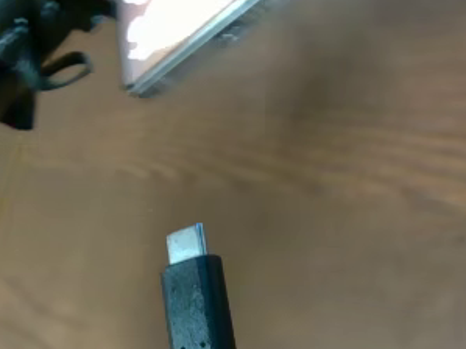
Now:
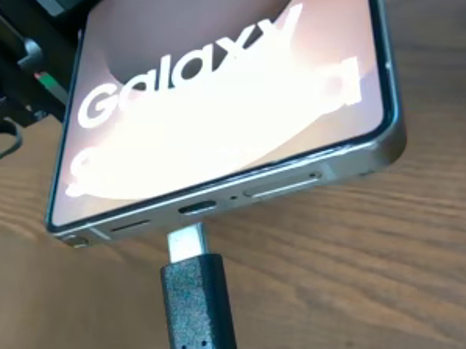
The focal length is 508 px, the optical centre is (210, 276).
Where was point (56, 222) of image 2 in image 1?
moved
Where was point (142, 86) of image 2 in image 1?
out of view
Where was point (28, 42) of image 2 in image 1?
out of view
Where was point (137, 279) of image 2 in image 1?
[242, 201]
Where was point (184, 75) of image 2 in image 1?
out of view
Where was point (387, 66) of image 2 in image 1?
moved
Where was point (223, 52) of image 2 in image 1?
out of view
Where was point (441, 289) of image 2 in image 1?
out of view
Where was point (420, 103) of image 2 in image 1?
out of view
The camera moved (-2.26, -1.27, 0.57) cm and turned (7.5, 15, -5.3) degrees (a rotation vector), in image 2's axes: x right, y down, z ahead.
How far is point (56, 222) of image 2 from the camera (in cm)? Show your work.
In image 1: it moved, so can't triangulate
Depth by eye ≈ 10.7 cm
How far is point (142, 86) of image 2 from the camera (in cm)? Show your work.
In image 1: out of view, so can't triangulate
Depth by eye ≈ 11.0 cm
